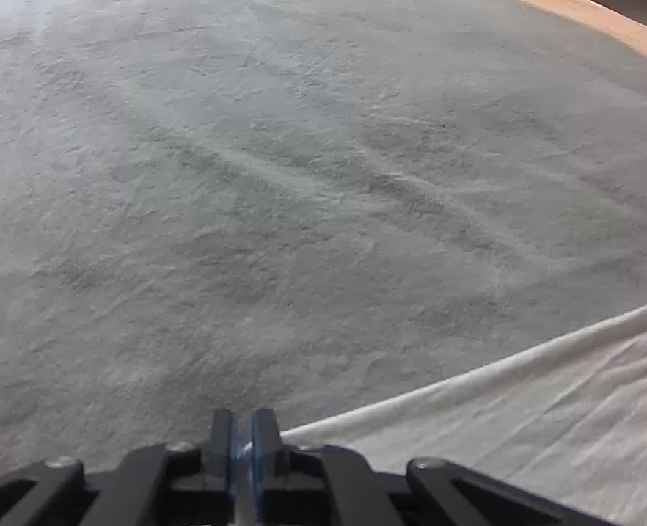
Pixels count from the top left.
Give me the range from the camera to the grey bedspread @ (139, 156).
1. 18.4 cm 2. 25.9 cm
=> 2. 25.9 cm
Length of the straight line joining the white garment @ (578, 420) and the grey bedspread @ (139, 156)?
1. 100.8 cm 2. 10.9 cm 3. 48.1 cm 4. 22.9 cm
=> 4. 22.9 cm
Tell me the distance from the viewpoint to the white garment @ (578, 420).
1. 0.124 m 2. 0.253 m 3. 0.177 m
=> 3. 0.177 m
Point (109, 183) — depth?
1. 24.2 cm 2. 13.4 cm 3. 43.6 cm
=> 1. 24.2 cm
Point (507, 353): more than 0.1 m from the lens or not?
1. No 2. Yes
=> 2. Yes
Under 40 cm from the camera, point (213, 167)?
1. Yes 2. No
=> 1. Yes
